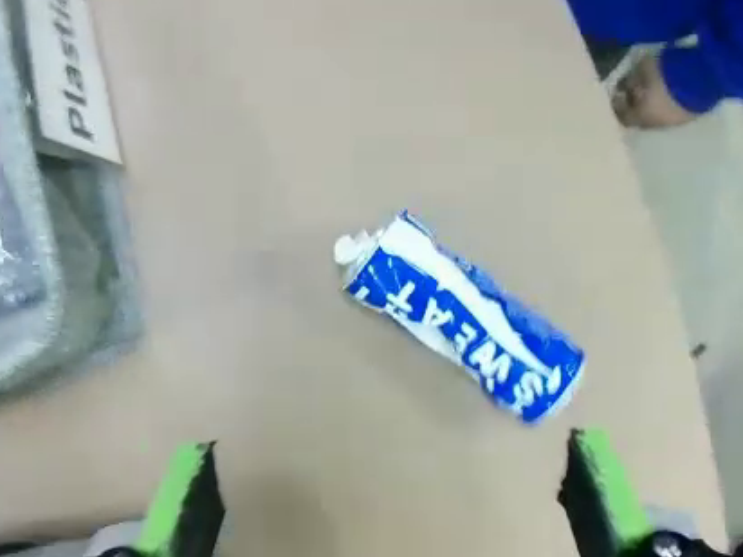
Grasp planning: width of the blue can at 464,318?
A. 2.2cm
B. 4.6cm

B

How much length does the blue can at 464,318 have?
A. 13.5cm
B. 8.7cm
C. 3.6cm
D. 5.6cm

A

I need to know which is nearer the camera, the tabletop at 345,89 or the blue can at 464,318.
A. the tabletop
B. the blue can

B

